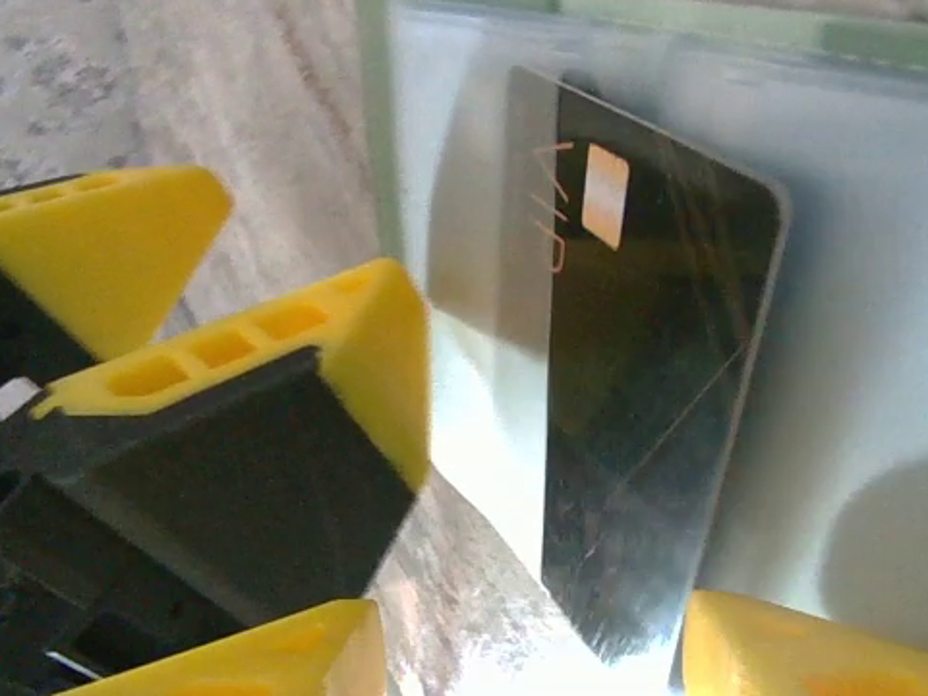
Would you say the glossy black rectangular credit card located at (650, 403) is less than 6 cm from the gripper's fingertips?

yes

